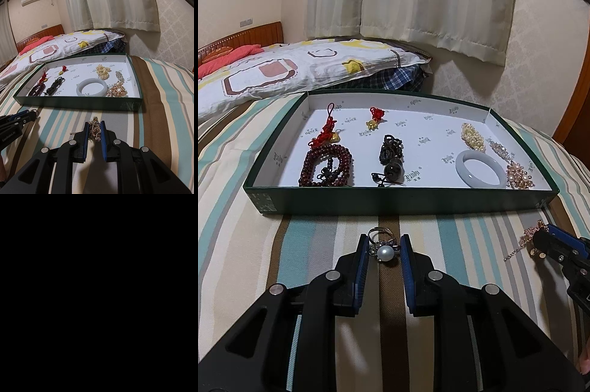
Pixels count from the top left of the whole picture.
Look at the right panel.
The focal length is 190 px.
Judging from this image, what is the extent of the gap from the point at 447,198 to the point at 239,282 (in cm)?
17.7

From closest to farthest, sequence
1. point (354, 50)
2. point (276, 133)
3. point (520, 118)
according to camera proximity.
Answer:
point (276, 133) → point (354, 50) → point (520, 118)

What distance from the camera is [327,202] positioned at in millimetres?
129

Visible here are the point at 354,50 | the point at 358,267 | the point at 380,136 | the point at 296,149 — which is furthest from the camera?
the point at 354,50

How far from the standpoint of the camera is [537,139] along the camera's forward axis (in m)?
0.330

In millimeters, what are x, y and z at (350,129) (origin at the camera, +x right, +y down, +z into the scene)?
(-57, -90, 232)

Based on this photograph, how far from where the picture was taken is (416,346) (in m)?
0.090

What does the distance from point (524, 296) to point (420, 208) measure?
0.128m

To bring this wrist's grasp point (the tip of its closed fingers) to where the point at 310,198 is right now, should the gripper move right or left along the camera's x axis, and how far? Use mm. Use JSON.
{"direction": "left", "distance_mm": 53}

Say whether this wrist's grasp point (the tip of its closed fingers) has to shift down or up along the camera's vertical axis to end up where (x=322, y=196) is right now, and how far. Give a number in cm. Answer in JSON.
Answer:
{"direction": "up", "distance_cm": 3.3}

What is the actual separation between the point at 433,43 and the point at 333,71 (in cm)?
52.7

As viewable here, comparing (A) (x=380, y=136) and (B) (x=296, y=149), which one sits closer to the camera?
(B) (x=296, y=149)

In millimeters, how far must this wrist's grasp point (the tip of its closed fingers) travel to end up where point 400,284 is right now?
32

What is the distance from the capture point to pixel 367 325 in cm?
9.7

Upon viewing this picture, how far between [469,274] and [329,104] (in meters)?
0.297

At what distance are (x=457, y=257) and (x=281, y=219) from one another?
148 millimetres

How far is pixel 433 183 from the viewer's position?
0.609ft

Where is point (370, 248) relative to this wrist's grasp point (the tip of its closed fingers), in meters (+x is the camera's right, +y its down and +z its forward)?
(-0.010, 0.005, 0.000)

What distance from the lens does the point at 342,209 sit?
13.8cm

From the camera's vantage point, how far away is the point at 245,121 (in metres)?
0.233

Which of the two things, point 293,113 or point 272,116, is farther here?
point 272,116

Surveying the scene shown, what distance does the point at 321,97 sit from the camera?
25.0 cm

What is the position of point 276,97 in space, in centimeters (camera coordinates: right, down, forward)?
(-27.5, -23.6, 33.1)

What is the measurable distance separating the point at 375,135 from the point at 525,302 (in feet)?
0.818

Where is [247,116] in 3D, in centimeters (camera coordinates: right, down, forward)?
(-27.5, -15.2, 24.8)

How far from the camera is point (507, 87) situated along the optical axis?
0.623 metres

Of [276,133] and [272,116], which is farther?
[272,116]
